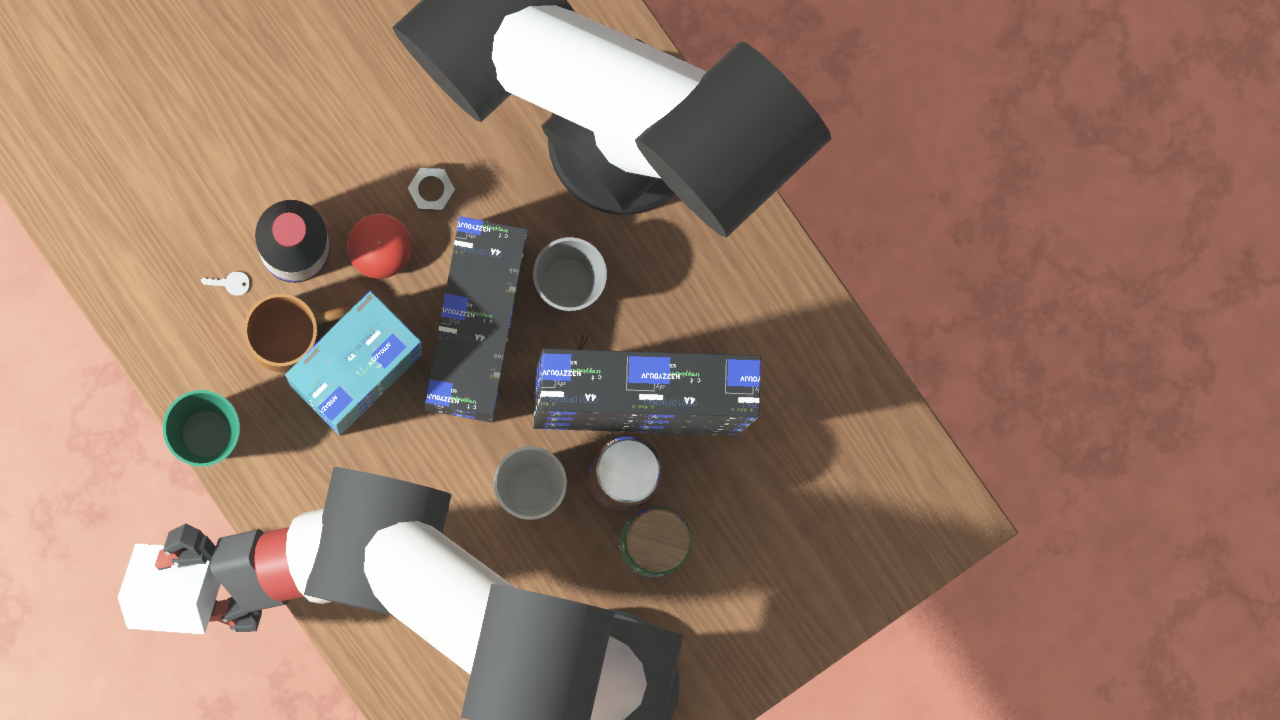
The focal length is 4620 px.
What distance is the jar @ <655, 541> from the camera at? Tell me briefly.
Roughly 4.23m.
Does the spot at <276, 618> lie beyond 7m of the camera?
no
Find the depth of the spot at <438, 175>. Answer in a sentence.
I'd estimate 4.34m.
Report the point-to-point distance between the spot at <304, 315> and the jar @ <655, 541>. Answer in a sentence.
It's about 0.41m.
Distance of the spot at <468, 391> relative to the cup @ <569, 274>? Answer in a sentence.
I'd say 0.18m.
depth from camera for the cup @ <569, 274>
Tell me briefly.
4.35m, roughly.
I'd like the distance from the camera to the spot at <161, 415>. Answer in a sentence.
I'd estimate 4.33m.
